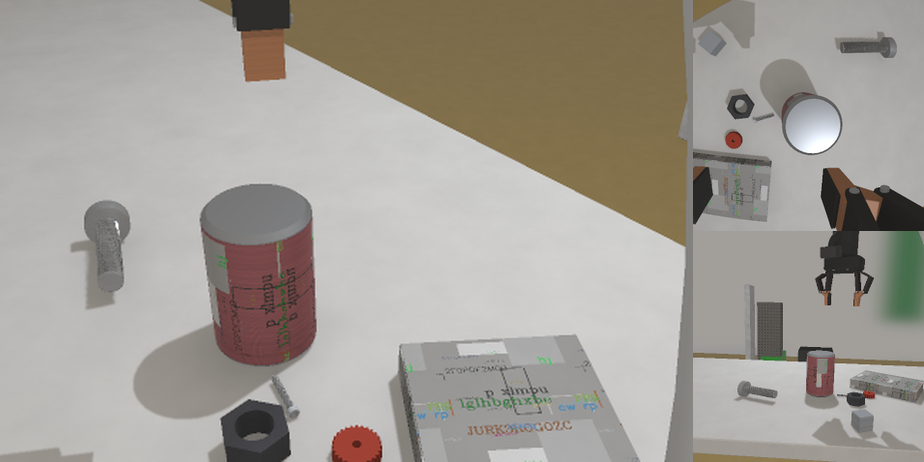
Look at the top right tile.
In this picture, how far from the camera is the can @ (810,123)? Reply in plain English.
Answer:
Looking through the camera, the can @ (810,123) is about 22.9 cm away.
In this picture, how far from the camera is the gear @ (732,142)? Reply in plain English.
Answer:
Looking through the camera, the gear @ (732,142) is about 31.7 cm away.
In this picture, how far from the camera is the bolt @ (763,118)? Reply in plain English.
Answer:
Looking through the camera, the bolt @ (763,118) is about 32.4 cm away.
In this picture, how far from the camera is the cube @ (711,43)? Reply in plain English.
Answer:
Looking through the camera, the cube @ (711,43) is about 27.0 cm away.
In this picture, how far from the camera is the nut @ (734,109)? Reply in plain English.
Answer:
Looking through the camera, the nut @ (734,109) is about 30.6 cm away.
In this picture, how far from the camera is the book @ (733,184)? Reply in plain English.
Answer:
Looking through the camera, the book @ (733,184) is about 31.3 cm away.
